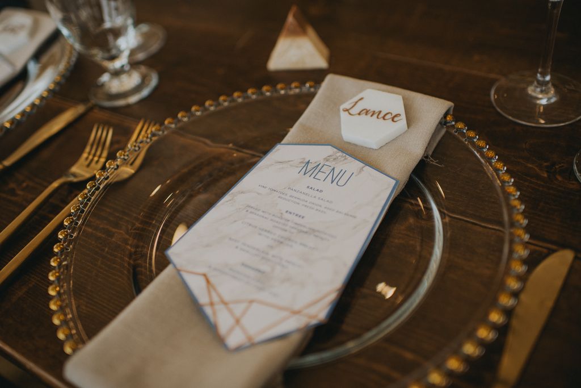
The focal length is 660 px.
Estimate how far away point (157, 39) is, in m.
0.731
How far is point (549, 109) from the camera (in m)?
0.534
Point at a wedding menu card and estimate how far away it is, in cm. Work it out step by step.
Pixel: (283, 241)
Edges: (204, 313), (366, 165)
Size in the image = √((366 − 204)² + (313 − 165)²) = 219 px
Actual size ≈ 14.3 cm
Distance = focal length × actual size / size in the image = 660 × 14.3 / 219 = 43.1 cm
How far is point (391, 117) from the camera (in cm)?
48.7
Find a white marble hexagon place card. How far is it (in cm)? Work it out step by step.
Pixel: (373, 119)
Edges: (341, 126), (404, 111)
Size in the image = √((404 − 341)² + (126 − 111)²) = 65 px
Actual size ≈ 4.8 cm
Distance = focal length × actual size / size in the image = 660 × 4.8 / 65 = 48.7 cm
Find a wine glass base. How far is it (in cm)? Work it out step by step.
Pixel: (121, 92)
Edges: (89, 98), (158, 76)
Size in the image = √((158 − 89)² + (98 − 76)²) = 72 px
Actual size ≈ 7.2 cm
Distance = focal length × actual size / size in the image = 660 × 7.2 / 72 = 66.0 cm
